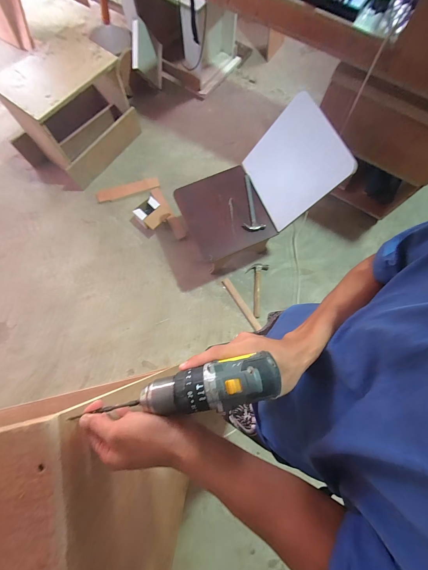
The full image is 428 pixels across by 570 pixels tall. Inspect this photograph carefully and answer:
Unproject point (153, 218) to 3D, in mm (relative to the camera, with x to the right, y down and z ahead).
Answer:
(-363, -395, 1470)

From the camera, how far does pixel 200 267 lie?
1600mm

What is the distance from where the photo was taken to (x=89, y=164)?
1597 millimetres

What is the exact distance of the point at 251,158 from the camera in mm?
1231

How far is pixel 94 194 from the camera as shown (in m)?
1.616

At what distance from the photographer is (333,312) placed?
0.367 meters

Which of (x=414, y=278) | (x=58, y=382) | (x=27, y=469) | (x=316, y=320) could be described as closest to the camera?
(x=27, y=469)

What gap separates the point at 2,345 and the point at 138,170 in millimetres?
1345

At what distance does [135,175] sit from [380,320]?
1714 mm

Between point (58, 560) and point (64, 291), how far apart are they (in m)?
1.441

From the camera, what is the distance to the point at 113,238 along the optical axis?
1.571m

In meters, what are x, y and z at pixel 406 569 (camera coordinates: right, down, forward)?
(0.141, 0.208, 0.171)

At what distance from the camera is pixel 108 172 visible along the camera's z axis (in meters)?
1.589

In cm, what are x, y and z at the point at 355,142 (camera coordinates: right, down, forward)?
(70.6, -71.0, 121.7)

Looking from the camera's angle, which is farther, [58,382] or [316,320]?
[58,382]

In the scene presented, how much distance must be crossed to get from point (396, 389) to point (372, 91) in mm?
1344

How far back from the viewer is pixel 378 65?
0.986m

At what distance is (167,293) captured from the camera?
1.455m

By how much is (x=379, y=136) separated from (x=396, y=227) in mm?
708

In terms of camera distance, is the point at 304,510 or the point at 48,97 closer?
the point at 304,510

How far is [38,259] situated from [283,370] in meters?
1.746

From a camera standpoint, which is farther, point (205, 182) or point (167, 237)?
point (167, 237)

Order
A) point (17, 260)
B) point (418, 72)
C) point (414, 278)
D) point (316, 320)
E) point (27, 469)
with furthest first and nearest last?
point (17, 260), point (418, 72), point (316, 320), point (414, 278), point (27, 469)
